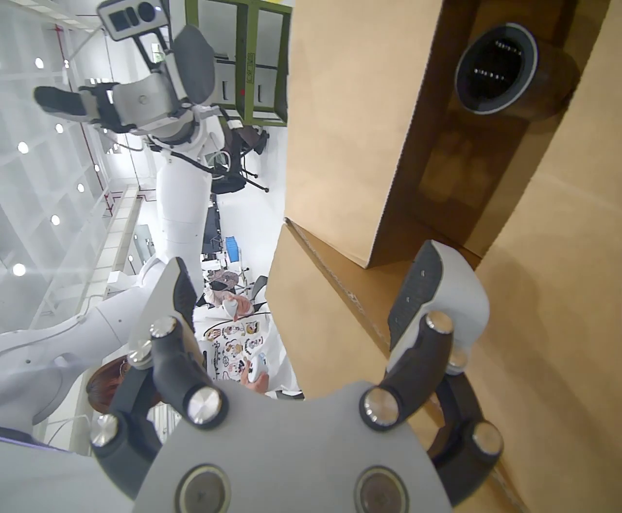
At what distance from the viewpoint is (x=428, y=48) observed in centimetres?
11.0

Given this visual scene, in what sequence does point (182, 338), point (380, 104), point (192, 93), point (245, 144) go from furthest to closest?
point (245, 144), point (192, 93), point (380, 104), point (182, 338)

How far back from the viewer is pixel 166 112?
229 millimetres

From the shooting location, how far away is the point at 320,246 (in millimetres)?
219

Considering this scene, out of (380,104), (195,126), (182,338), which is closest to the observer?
(182,338)

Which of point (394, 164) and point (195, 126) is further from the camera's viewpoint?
point (195, 126)

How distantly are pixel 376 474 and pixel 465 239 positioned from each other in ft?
0.792

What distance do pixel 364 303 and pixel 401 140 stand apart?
110 mm

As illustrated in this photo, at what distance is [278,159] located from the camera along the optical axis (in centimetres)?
229.8

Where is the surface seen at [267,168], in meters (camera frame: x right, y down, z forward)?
(-0.416, -0.868, 2.620)

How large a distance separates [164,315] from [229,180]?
2676 millimetres

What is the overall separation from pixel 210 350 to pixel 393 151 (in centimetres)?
93.0

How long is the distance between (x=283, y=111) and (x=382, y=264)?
1.781 metres

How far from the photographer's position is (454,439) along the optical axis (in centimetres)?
6.0

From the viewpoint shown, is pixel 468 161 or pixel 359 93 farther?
pixel 468 161

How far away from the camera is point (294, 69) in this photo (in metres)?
0.186

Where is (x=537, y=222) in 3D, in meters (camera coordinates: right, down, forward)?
(0.094, -0.009, 0.085)

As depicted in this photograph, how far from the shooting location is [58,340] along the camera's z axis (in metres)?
0.331

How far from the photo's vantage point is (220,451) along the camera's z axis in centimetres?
5.0

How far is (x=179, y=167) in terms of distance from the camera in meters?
0.345

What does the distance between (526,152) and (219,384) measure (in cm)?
25.3

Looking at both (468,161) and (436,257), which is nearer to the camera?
(436,257)

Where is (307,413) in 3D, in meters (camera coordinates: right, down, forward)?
(0.001, 0.042, 0.056)
